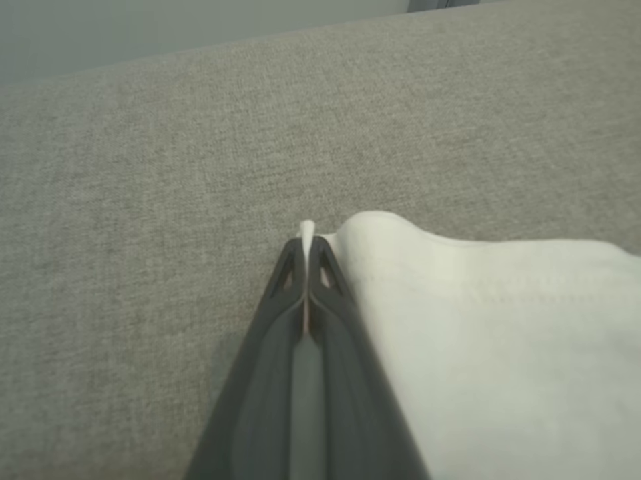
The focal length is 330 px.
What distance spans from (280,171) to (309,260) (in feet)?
0.118

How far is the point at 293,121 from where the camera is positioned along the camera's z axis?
0.119m

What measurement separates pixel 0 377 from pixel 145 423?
4.4 cm

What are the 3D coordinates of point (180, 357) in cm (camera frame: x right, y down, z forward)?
(-3.7, 3.1, 8.4)

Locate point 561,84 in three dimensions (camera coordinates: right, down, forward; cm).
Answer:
(9.8, -6.3, 13.4)

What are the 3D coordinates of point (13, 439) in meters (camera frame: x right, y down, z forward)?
(-0.078, 0.051, 0.075)

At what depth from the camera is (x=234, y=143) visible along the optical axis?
4.45 inches

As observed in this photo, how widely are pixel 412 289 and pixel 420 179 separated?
1.54 inches

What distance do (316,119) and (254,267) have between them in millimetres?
61

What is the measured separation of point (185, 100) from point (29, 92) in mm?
75

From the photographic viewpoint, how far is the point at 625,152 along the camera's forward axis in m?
0.119

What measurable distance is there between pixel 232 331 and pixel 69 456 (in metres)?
0.049

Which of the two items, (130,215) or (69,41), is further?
(69,41)

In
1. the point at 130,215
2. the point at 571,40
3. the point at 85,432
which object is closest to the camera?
the point at 85,432

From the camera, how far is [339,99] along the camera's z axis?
12.5 cm

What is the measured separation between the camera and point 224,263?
9.5 centimetres

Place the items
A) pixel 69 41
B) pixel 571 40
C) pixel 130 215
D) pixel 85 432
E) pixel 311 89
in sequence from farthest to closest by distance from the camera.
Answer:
pixel 69 41 > pixel 571 40 > pixel 311 89 > pixel 130 215 > pixel 85 432

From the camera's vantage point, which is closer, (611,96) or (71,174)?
(71,174)

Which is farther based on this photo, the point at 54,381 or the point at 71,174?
the point at 71,174

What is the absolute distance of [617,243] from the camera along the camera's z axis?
0.104 metres

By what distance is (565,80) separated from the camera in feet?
0.445

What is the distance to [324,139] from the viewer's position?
11.5 cm

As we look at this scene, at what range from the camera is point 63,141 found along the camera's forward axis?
0.367 feet
